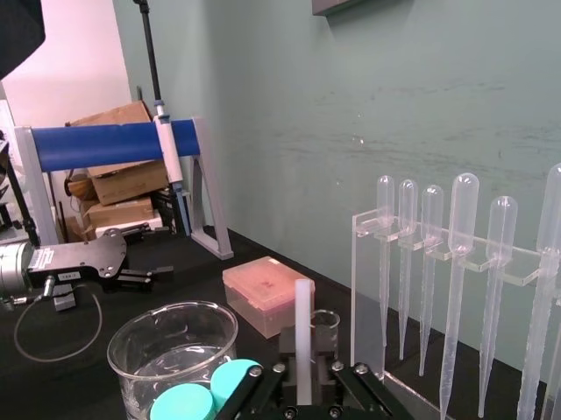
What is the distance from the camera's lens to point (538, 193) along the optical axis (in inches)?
21.14

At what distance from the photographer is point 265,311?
424mm

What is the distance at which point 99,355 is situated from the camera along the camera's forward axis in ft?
1.389

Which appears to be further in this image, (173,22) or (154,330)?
(173,22)

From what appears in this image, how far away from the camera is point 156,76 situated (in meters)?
1.046

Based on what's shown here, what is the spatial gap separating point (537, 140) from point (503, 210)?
436 millimetres

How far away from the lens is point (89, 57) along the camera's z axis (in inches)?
85.74

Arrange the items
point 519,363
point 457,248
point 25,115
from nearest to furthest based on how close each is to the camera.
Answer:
point 457,248 → point 519,363 → point 25,115

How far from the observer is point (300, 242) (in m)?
1.110

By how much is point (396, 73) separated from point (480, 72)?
16.7 centimetres

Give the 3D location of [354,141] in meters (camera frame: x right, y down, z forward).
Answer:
(0.168, -0.177, 0.821)

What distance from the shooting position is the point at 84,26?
6.978ft

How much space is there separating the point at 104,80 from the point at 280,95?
178.2 cm

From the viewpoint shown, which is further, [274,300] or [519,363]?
[519,363]

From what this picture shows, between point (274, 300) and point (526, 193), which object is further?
point (526, 193)

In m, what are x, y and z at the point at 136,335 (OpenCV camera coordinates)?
(-0.121, 0.099, 0.282)

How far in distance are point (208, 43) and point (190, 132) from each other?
2.670ft

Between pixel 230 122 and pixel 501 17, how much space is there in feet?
3.066

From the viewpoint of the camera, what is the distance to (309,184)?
0.998m

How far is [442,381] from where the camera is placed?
0.831 ft

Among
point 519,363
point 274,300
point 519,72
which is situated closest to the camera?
point 274,300

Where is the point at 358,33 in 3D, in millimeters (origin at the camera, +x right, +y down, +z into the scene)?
(162, -394, 740)

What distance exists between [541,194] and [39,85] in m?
2.566
